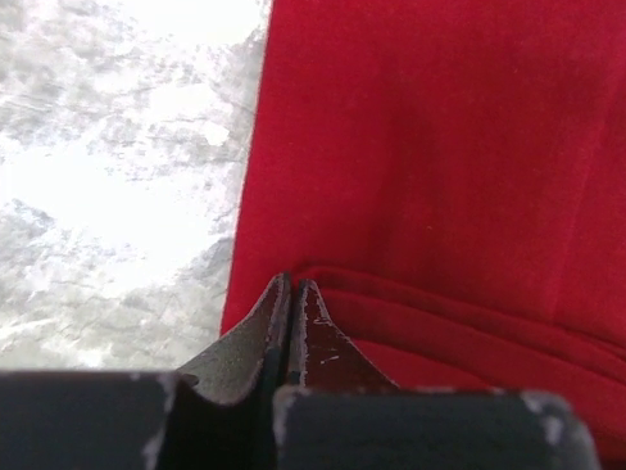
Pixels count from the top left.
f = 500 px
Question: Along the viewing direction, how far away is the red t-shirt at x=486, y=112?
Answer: I'd say 15 centimeters.

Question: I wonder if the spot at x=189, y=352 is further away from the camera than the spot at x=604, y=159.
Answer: yes

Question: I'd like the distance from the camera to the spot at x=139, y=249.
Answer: 17 centimeters, roughly.

